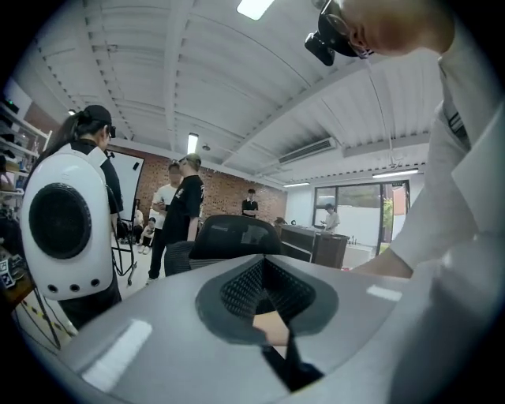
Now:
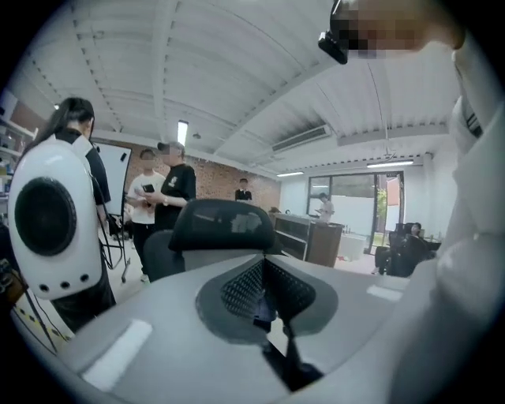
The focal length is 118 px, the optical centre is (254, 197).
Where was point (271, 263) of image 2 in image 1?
on the gripper
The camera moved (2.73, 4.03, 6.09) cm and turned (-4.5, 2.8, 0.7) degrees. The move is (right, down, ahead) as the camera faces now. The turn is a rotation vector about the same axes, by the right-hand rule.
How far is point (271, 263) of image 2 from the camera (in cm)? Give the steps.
In image 1: it moves with the camera, so can't triangulate
Depth ≈ 9.3 cm
